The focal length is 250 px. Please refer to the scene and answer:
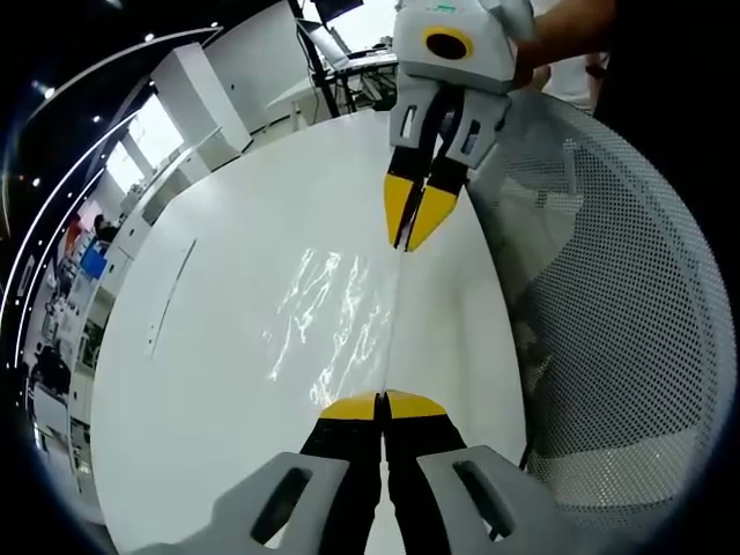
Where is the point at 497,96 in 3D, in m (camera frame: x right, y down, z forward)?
(0.081, -0.121, 0.114)

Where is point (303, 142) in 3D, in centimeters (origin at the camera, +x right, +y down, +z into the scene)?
(-20.8, -38.9, 60.4)

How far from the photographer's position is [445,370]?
202mm

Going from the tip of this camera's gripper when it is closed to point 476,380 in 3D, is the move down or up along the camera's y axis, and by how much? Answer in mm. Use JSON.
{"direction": "down", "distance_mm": 39}

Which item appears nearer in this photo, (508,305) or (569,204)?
(569,204)

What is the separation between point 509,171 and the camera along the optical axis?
234 mm

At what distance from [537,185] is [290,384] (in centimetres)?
32.9

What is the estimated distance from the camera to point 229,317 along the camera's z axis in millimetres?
307

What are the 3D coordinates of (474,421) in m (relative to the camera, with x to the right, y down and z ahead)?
(0.083, 0.121, 0.169)

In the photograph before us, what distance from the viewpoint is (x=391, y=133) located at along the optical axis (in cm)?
15.2

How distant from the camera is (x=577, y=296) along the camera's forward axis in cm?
14.9

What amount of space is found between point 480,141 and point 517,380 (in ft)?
0.64

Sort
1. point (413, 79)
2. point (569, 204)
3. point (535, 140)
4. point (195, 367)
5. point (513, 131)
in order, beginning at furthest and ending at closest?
1. point (195, 367)
2. point (513, 131)
3. point (535, 140)
4. point (569, 204)
5. point (413, 79)

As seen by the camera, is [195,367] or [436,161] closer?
[436,161]

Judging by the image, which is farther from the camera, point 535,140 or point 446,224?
point 446,224

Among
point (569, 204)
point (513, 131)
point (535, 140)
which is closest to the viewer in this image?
point (569, 204)

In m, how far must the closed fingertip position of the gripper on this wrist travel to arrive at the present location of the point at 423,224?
0.10

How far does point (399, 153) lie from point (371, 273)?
0.501ft

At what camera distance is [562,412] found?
0.14m

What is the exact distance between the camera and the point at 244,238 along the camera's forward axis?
1.328 ft

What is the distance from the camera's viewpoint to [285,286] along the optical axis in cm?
30.8

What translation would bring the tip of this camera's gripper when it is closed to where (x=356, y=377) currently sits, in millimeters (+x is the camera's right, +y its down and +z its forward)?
(-16, 44, 95)

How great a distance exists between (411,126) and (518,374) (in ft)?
0.72

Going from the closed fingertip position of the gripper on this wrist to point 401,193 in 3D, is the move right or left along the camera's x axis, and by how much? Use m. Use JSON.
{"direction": "right", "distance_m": 0.020}

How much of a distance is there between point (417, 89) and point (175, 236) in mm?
794

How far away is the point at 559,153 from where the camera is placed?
0.520 ft

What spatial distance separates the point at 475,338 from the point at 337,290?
160 millimetres
